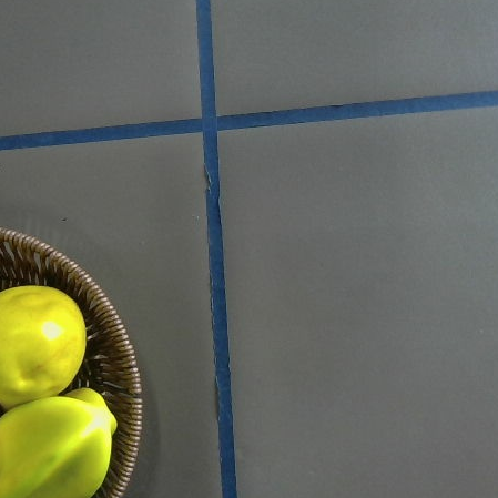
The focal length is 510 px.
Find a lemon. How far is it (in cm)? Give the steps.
Location: (26, 335)
Endpoints: (9, 288), (42, 396)
Span in the image = sqrt((42 - 9)^2 + (396 - 288)^2) = 113 px
Real span: about 7.0 cm
Depth = focal length * real span / span in the image = 510 * 7.0 / 113 = 31.6 cm
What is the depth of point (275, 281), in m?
0.354
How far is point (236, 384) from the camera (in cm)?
35.5
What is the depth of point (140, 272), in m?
0.366
